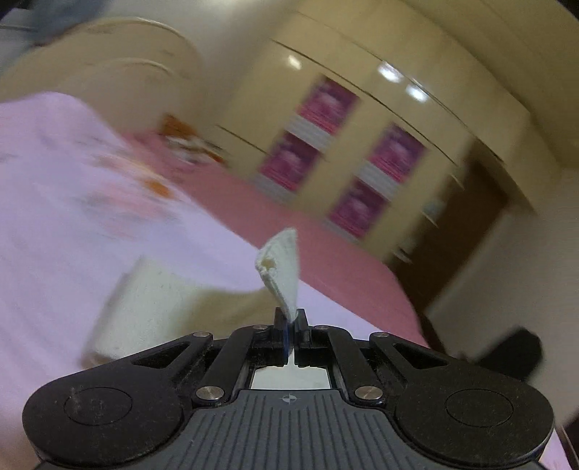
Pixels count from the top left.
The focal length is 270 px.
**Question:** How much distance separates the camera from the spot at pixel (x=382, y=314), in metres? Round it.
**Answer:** 1.2

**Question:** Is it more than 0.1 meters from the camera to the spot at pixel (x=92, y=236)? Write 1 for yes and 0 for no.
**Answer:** 1

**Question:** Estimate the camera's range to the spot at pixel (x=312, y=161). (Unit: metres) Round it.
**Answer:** 2.3

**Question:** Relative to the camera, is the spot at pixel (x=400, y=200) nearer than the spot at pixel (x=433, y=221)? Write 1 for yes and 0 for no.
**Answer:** 1

